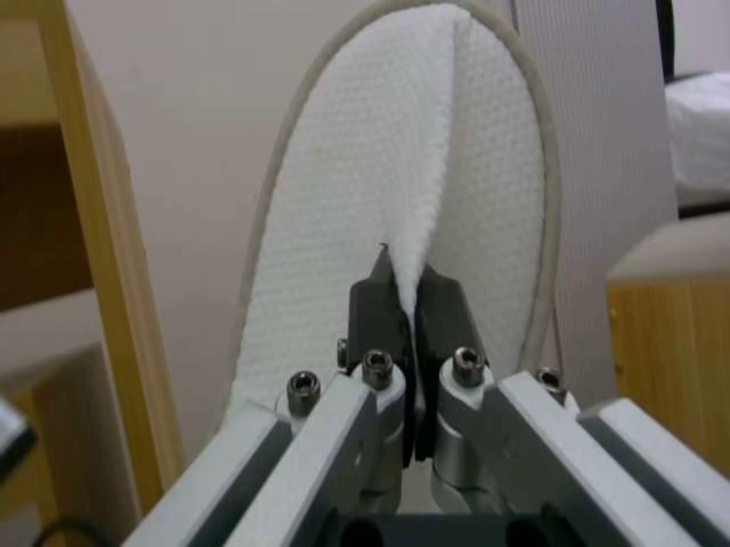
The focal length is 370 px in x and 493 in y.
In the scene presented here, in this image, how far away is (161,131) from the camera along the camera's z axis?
1.01m

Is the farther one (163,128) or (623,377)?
(163,128)

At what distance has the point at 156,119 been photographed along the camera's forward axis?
3.301 ft

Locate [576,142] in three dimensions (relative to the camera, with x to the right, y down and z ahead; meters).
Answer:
(0.474, -0.220, 0.828)

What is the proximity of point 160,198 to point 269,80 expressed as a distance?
41.1 centimetres

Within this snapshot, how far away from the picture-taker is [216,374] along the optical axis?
1.07 meters

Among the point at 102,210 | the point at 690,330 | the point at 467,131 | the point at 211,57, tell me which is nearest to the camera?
the point at 467,131

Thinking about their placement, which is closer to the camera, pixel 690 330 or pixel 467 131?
pixel 467 131

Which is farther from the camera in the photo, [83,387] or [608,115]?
[608,115]

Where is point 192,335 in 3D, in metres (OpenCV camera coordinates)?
(-0.499, 0.136, 1.060)

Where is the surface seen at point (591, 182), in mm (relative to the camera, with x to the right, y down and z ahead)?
(524, -156, 850)

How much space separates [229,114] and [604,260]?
1046 mm

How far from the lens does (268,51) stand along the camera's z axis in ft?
3.68

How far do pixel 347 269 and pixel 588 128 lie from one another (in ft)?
2.96

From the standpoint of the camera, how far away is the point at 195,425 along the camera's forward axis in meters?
1.05

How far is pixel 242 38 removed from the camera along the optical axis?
1090 mm

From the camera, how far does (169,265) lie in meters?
1.03

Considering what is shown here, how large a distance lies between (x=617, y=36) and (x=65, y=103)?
107.7cm

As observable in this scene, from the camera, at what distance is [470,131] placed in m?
0.14

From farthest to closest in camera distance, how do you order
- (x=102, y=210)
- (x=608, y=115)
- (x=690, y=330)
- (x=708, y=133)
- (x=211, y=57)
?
(x=708, y=133) > (x=211, y=57) > (x=608, y=115) > (x=690, y=330) > (x=102, y=210)

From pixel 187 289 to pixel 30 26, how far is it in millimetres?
759

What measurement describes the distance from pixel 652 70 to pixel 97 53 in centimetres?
142.6

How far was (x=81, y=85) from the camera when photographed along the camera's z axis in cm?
36.6
